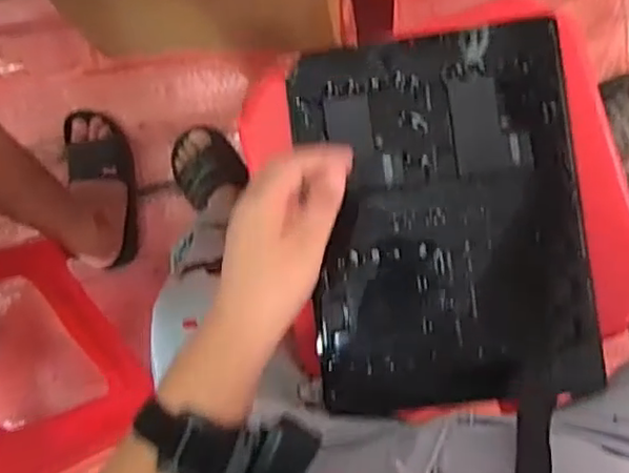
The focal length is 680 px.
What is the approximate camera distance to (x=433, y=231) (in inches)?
21.16

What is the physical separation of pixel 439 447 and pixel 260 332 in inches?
6.04

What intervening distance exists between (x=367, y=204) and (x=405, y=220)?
1.28 inches

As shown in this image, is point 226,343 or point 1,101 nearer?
point 226,343

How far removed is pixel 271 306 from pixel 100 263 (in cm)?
74.0

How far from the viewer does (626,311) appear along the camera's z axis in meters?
0.563

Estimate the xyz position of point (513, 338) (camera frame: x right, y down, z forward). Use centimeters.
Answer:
(15.6, 8.0, 53.4)

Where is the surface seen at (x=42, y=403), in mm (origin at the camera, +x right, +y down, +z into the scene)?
(-459, 282, 1136)

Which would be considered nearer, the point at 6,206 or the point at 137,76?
the point at 6,206

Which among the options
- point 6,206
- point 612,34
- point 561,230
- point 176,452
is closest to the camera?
point 176,452

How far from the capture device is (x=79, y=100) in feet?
3.592

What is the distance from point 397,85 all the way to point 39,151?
31.07 inches

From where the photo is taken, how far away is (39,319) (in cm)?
112.4

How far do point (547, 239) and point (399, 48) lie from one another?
273 millimetres

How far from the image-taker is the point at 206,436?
37.2 centimetres

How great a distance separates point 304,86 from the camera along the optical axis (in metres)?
0.543

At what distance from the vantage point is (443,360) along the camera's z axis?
538mm

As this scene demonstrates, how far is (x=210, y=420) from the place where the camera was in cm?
37.3

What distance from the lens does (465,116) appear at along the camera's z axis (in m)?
0.538

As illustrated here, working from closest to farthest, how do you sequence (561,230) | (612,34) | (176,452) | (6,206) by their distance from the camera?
1. (176,452)
2. (561,230)
3. (6,206)
4. (612,34)

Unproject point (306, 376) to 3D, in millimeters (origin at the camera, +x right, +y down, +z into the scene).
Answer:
(-7, 120, 581)

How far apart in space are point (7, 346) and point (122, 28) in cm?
53.9

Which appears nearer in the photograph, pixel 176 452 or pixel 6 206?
pixel 176 452
